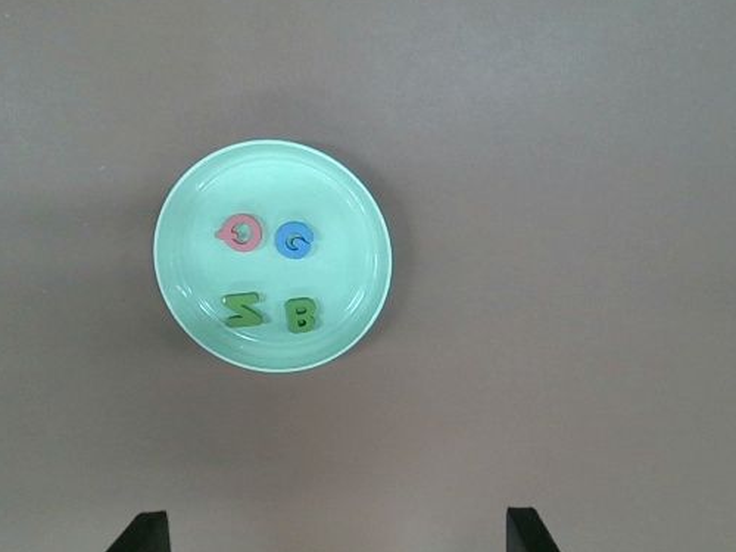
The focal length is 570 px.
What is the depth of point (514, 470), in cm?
57.0
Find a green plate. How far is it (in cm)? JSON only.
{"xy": [273, 250], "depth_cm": 49.5}
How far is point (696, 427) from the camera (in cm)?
55.5
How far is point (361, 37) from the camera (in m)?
0.446
